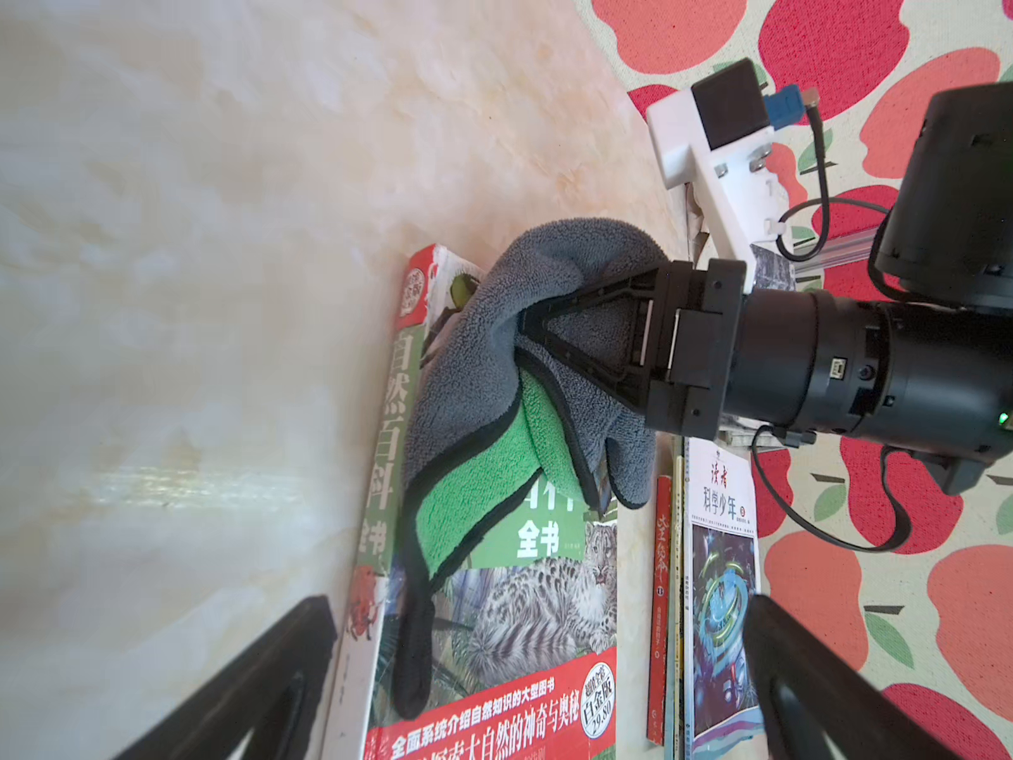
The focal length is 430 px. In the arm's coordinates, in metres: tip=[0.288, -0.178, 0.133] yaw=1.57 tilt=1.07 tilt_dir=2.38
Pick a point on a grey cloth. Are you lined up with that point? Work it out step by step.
Grey cloth: pixel (568, 254)
Going straight down, the gripper lands at: (303, 553)
Offset right in the image ≈ 0.069 m
Offset up in the image ≈ 0.121 m
Image right, in the arm's axes = (cos(yaw), sin(yaw)) = (cos(1.57), sin(1.57)) = (0.001, 1.000)
Image up, in the arm's axes = (-sin(yaw), cos(yaw)) = (-1.000, 0.001)
Move = offset right × image right + offset up × image up = 0.069 × (0.001, 1.000) + 0.121 × (-1.000, 0.001) = (-0.121, 0.069) m
New position = tip + move = (0.288, -0.178) + (-0.121, 0.069) = (0.167, -0.109) m
Distance to move = √((-0.121)² + 0.069²) = 0.139 m
Lined up (within 0.02 m)? 0.139 ≥ 0.02, so no
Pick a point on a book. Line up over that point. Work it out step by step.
Book: pixel (720, 494)
Going straight down, the gripper lands at: (303, 553)
Offset right in the image ≈ 0.412 m
Offset up in the image ≈ 0.006 m
Image right, in the arm's axes = (cos(yaw), sin(yaw)) = (cos(1.57), sin(1.57)) = (0.001, 1.000)
Image up, in the arm's axes = (-sin(yaw), cos(yaw)) = (-1.000, 0.001)
Move = offset right × image right + offset up × image up = 0.412 × (0.001, 1.000) + 0.006 × (-1.000, 0.001) = (-0.006, 0.412) m
New position = tip + move = (0.288, -0.178) + (-0.006, 0.412) = (0.282, 0.234) m
Distance to move = √((-0.006)² + 0.412²) = 0.412 m
Lined up already (within 0.02 m)? 0.412 ≥ 0.02, so no
